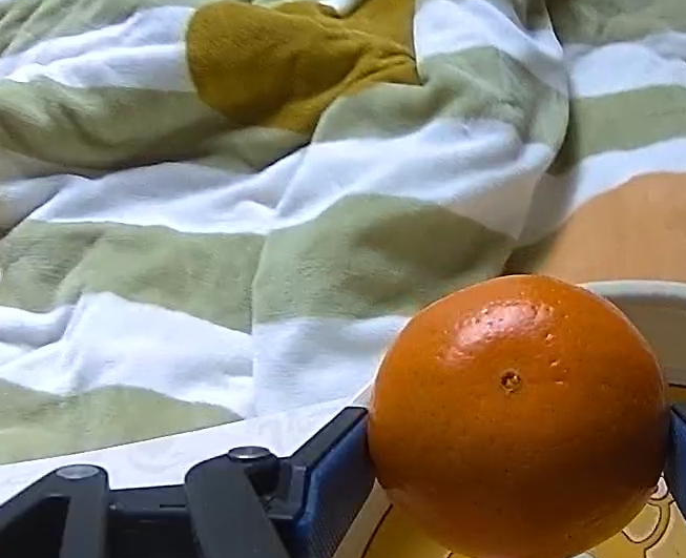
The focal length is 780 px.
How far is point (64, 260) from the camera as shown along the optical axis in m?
0.51

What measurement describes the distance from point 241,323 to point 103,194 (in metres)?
0.16

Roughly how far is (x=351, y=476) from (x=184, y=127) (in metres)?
0.46

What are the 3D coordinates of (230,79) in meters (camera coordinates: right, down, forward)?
(-0.083, -0.138, 0.540)

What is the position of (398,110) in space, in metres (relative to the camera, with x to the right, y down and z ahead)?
(0.033, -0.102, 0.473)

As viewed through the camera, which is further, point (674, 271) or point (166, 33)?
point (166, 33)

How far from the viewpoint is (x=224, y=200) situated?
53.1 cm

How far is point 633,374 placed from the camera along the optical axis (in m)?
0.12

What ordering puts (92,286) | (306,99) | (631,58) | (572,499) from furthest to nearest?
(631,58)
(306,99)
(92,286)
(572,499)

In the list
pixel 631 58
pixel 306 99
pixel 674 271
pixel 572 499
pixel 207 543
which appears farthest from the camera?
pixel 631 58

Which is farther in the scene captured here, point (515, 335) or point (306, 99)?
point (306, 99)

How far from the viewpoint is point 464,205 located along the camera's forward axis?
424 millimetres

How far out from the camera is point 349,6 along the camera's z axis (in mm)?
624

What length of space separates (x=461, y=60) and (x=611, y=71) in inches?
6.55

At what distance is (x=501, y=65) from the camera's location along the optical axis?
48.1cm

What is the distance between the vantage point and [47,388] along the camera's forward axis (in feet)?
1.46

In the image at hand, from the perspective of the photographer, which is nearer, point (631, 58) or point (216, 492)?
point (216, 492)

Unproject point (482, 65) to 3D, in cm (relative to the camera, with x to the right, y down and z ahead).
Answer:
(8.6, -13.5, 47.8)

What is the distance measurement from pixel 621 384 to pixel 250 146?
45.2 cm

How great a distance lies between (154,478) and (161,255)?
278mm

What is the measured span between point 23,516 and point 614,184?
0.45 m

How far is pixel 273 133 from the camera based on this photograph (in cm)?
54.0

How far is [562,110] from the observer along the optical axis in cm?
51.8
